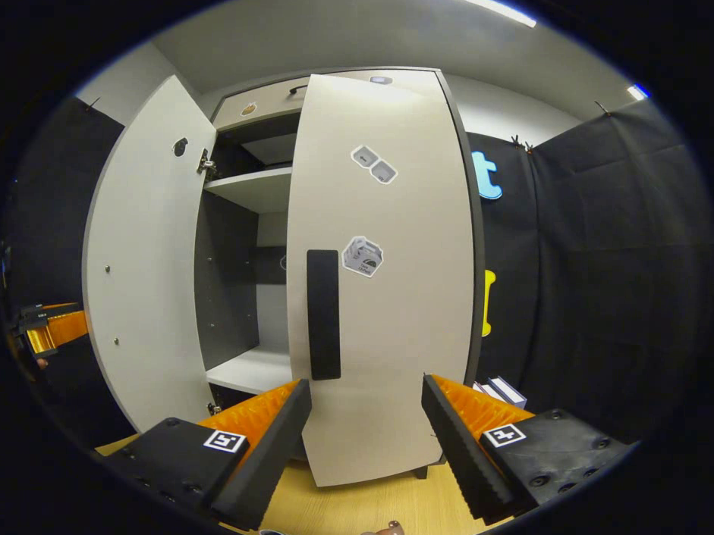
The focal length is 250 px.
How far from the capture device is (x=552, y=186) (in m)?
0.883

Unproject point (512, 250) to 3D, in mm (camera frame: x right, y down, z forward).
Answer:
(686, -89, 911)

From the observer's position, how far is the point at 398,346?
0.282 meters

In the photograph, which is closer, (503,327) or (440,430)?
(440,430)

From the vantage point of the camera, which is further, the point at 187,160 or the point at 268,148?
the point at 268,148

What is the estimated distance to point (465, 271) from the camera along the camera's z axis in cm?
29.1

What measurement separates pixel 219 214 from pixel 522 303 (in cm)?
119.3

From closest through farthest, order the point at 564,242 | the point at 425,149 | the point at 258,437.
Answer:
the point at 258,437, the point at 425,149, the point at 564,242

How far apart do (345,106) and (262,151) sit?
37.0cm

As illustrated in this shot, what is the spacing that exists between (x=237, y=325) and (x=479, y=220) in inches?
22.60

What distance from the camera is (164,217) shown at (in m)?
0.302

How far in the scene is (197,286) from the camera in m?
0.401

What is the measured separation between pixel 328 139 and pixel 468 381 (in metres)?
0.431

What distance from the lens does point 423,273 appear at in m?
0.287

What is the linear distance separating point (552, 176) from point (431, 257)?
48.48 inches

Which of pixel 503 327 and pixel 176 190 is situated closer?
pixel 176 190

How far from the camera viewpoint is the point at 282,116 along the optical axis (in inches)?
15.26

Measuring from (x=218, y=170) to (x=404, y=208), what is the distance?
0.429m

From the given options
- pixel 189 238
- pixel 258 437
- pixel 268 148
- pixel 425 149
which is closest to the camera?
pixel 258 437

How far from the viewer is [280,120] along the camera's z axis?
0.400 m

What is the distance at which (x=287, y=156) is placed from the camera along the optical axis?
2.017ft

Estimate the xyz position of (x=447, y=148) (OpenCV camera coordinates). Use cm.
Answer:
(13.2, -20.0, 29.8)

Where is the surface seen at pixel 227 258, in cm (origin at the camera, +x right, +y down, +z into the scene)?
(-30.2, -2.4, 50.8)
